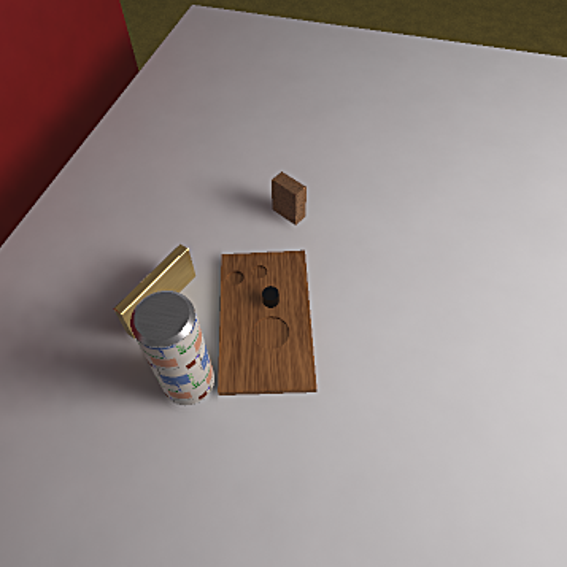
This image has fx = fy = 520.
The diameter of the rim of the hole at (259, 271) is 0.018 m.
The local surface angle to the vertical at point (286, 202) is 0°.
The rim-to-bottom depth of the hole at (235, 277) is 0.005 m.
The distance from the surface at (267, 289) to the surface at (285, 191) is 0.123 m.
